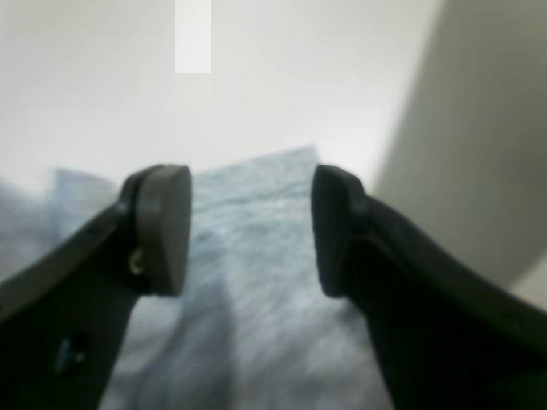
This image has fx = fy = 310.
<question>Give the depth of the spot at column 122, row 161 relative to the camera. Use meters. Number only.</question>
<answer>0.173</answer>
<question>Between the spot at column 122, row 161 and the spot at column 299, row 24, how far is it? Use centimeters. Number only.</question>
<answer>15.5</answer>
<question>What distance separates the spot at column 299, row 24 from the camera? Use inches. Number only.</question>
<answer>8.8</answer>
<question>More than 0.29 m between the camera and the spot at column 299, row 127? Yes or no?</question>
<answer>No</answer>
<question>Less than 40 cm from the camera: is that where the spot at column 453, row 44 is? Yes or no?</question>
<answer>Yes</answer>
